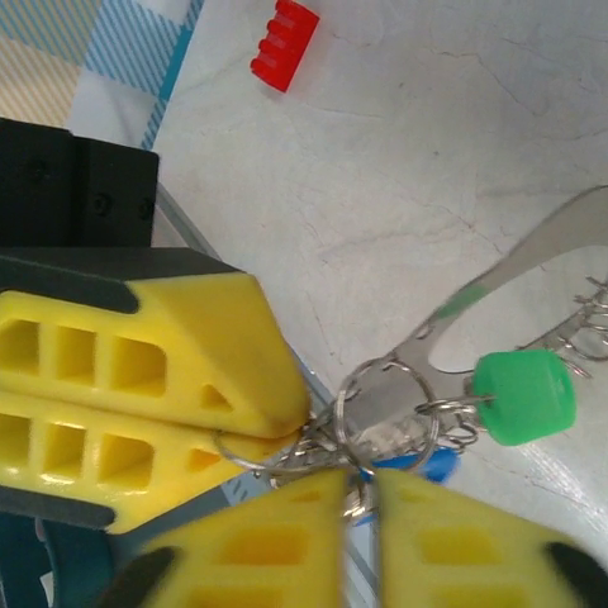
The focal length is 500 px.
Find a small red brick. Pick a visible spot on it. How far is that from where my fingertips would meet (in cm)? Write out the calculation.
Where the fingertips would meet: at (359, 493), depth ≈ 9.3 cm
Small red brick: at (284, 44), depth ≈ 39.2 cm
Ahead = object depth - fingertip depth = 39.2 - 9.3 = 29.9 cm
Right of the fingertips ≈ -5.5 cm
Down from the fingertips ≈ -24.2 cm
Total distance = √(ahead² + right² + down²) = √(29.9² + (-5.5)² + (-24.2)²) = 38.9 cm
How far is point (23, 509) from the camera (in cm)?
9.7
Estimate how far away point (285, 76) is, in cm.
40.5
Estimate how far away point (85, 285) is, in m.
0.087
